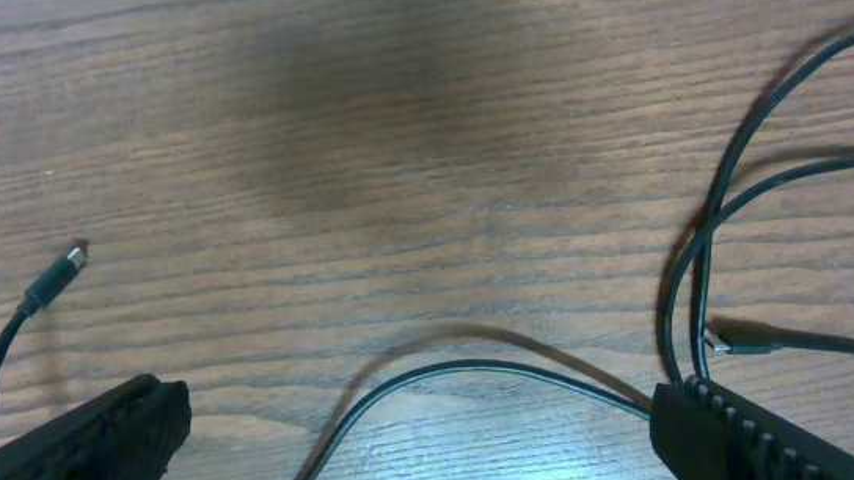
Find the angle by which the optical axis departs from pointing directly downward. ~2°
